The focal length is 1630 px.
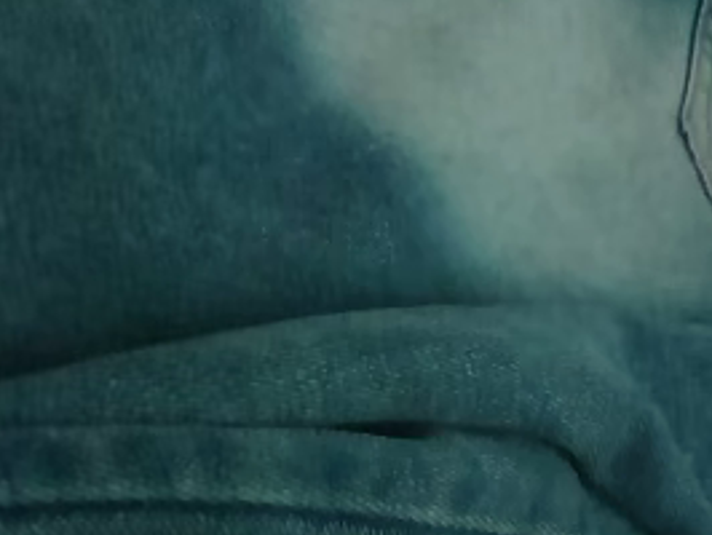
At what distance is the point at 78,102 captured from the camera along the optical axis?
25.3cm

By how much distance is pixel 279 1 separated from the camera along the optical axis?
0.975 ft

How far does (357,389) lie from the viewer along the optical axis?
9.04 inches

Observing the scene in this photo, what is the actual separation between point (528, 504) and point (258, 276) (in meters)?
0.056

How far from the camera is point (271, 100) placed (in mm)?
285

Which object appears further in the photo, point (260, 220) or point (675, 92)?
point (675, 92)

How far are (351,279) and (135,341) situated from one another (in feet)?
0.165

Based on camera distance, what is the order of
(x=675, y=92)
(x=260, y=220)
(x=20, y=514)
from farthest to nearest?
(x=675, y=92)
(x=260, y=220)
(x=20, y=514)

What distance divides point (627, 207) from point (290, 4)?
0.096 meters

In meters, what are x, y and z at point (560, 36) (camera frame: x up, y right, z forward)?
(0.049, 0.043, 0.358)

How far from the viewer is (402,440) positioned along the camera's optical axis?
23.0cm

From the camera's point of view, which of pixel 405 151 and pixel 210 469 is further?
pixel 405 151

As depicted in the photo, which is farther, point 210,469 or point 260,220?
point 260,220

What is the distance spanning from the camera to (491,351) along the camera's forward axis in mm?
247

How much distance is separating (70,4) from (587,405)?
0.104 metres

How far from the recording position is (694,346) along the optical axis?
1.037 feet

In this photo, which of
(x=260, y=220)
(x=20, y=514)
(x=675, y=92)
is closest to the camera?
(x=20, y=514)

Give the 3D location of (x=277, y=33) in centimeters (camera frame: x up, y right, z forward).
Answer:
(4.1, -1.4, 29.3)

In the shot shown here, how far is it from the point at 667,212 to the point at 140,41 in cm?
14.3

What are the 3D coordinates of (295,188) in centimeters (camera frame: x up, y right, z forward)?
(1.3, -1.0, 28.0)

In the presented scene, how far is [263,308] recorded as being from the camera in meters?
0.263

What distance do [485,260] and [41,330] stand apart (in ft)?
0.352

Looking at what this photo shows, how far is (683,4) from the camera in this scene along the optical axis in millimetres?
399
